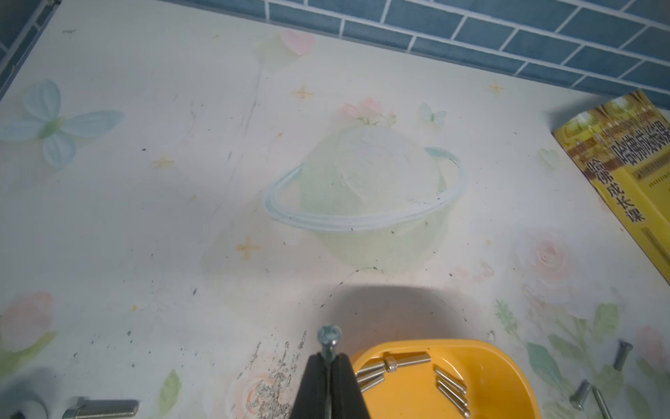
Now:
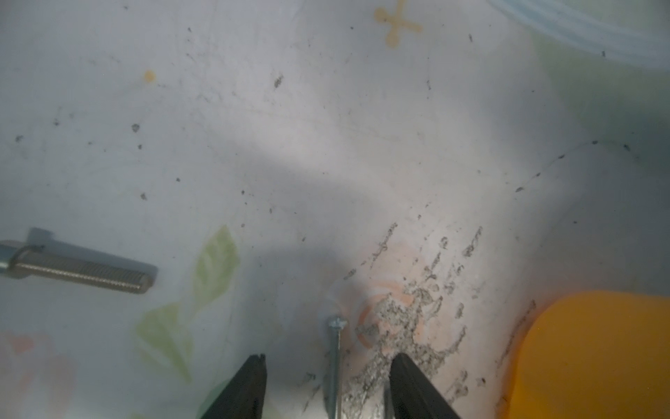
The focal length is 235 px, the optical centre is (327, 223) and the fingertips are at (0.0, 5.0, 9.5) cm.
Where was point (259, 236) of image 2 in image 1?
[191, 369]
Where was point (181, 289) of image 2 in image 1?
[153, 408]
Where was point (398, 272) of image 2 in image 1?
[265, 367]
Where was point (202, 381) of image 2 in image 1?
out of view
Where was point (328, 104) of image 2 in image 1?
[219, 294]
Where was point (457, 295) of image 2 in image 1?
[298, 370]
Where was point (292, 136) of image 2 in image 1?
[203, 314]
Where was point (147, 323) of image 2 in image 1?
out of view
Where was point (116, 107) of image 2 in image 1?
[119, 326]
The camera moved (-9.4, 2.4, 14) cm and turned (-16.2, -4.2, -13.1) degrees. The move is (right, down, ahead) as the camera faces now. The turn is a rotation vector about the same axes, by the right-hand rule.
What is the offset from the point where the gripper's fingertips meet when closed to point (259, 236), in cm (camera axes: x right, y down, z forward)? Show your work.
Same point in image 1: (191, 369)
Lens distortion: small
With the camera's turn undone = (191, 369) rotated by (16.2, 4.2, 13.1) degrees = (207, 259)
Shift in x = 207 - 259 = -52 px
Pixels from centre = 207 - 327 = -120 px
Depth = (focal length × move right - pixels from centre × move ahead) / shift = (235 × (-9.4) - (-120) × 14) / (-52) = (-2209 - (-1680)) / (-52) = -529 / (-52) = 10.2 cm
Right of the camera = (x - centre x) × depth / focal length = (259 - 327) × 10.2 / 235 = -3.0 cm
Down from the camera = (y - centre y) × depth / focal length = (236 - 223) × 10.2 / 235 = 0.6 cm
From the fingertips = (right, down, depth) - fingertips = (-3.0, 0.6, 10.2) - (0.0, 5.0, 9.5) = (-3.0, -4.4, 0.7) cm
Between the fingers? no
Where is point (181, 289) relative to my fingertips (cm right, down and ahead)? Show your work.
Same point in image 1: (153, 408)
Lens distortion: small
With the camera's turn undone = (153, 408) rotated by (16.2, 4.2, 13.1) degrees = (175, 280)
Shift in y = 280 - 289 = -9 px, too small to triangulate
Estimated depth ≈ 9.6 cm
Right of the camera ≈ -6.0 cm
Down from the camera ≈ 2.5 cm
From the fingertips = (right, down, depth) - fingertips = (-6.0, 2.5, 9.6) - (0.0, 5.0, 9.5) = (-6.0, -2.5, 0.1) cm
Between the fingers? no
